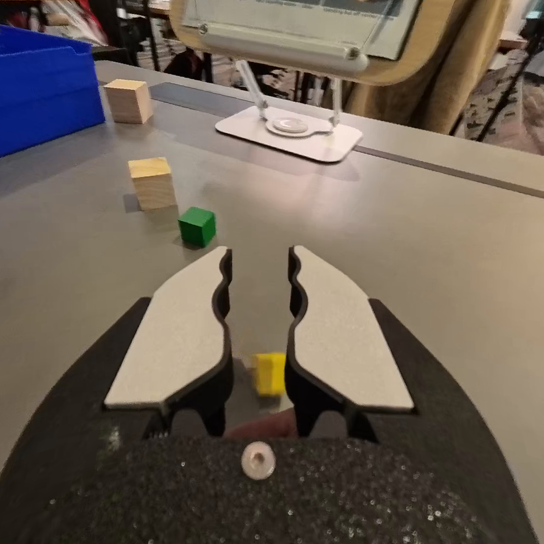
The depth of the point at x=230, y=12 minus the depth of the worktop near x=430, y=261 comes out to 6.4 cm.
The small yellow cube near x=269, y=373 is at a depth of 17.6 cm.
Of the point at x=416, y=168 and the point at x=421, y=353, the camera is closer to the point at x=421, y=353.
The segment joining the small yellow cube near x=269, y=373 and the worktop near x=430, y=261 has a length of 20.2 cm.
